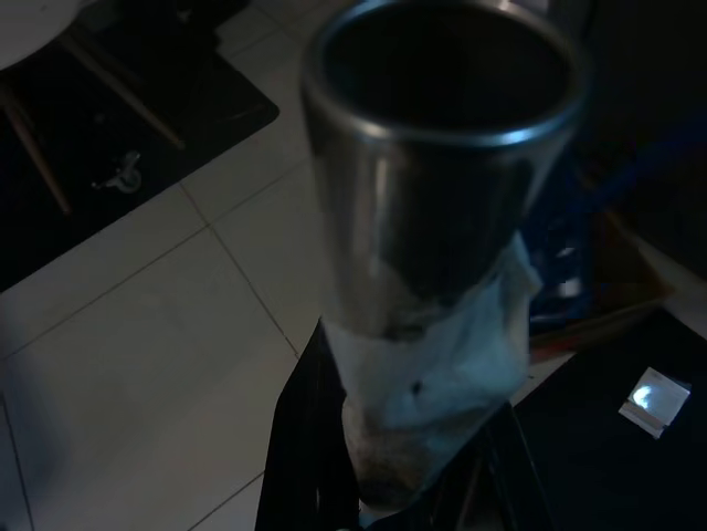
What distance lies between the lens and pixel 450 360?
0.210 feet

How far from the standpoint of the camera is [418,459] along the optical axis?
6.8 cm

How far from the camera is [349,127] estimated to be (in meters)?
0.051

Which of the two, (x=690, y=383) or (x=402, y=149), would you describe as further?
(x=690, y=383)

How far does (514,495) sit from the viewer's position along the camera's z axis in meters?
0.063

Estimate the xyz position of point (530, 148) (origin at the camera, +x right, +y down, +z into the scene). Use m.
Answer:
(0.019, -0.013, 0.050)

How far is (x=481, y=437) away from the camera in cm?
6.9

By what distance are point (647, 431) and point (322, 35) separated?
1.064 meters

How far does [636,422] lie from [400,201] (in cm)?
104.8

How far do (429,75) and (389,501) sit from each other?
0.068 m

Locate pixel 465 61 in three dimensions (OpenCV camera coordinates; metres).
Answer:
(0.016, -0.030, 0.067)

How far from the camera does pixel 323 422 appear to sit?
6.8 centimetres

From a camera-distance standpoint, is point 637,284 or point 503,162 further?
point 637,284

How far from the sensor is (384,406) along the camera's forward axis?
0.065 meters

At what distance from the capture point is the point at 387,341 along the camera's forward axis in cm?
6.3

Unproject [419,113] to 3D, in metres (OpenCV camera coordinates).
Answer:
(0.010, -0.024, 0.071)

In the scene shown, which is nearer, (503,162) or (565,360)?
(503,162)

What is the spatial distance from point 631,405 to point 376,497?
40.13 inches

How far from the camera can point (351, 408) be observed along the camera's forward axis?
0.067m
